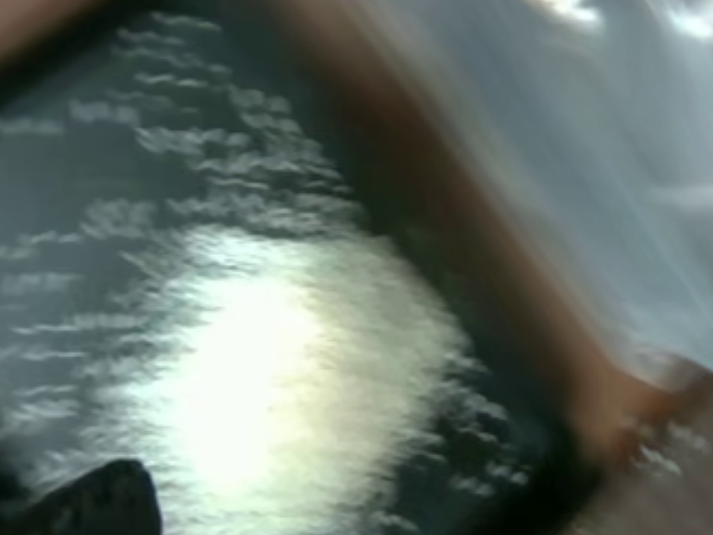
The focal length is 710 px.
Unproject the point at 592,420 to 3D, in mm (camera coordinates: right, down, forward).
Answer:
(116, 76, 337)

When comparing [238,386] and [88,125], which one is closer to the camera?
[88,125]

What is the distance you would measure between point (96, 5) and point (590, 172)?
0.217 metres

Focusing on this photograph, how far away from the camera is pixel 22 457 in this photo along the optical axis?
28.2cm

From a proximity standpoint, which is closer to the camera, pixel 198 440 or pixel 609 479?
pixel 198 440

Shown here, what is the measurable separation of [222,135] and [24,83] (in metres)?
0.068

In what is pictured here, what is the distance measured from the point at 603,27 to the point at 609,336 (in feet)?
0.492

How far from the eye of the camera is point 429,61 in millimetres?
299

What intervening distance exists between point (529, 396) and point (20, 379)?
207mm

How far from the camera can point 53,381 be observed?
0.281 meters

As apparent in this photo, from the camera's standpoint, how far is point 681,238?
0.339 m

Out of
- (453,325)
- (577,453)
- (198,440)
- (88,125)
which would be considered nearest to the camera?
(88,125)

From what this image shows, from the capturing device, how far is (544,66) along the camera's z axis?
315mm

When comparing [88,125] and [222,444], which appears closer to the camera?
[88,125]

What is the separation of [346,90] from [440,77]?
4.1 centimetres

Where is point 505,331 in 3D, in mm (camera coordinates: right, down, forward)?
(69, 30, 321)

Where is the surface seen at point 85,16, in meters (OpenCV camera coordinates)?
(-0.096, -0.091, 0.272)

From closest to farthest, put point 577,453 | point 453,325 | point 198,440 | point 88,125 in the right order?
1. point 88,125
2. point 198,440
3. point 453,325
4. point 577,453

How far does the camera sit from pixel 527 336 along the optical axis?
1.065 ft

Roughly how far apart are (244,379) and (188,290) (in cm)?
4.2

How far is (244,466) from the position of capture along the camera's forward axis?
0.981 feet

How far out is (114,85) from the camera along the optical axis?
27.5cm

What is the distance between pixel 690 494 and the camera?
0.355 metres
